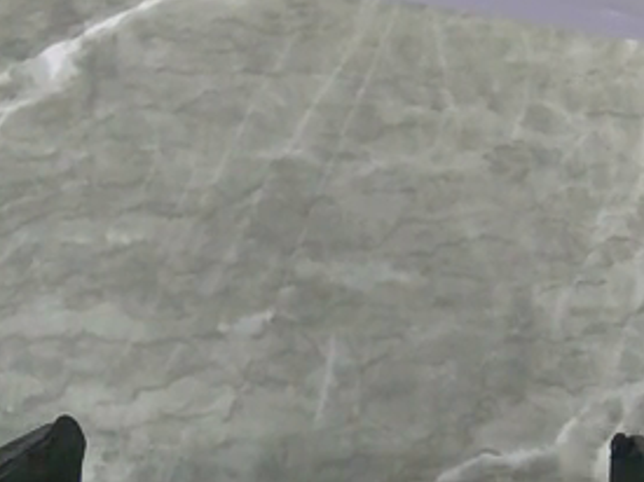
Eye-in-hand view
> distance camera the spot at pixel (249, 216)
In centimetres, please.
Close to 29.7 cm.
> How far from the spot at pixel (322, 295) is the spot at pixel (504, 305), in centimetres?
About 6.1 cm, straight-line.
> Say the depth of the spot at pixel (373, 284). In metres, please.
The camera is 0.296 m from the spot at pixel (373, 284).
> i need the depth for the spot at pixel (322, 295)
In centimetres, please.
The spot at pixel (322, 295) sits about 29.2 cm away.
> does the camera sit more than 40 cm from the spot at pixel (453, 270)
no
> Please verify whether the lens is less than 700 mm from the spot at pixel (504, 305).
yes
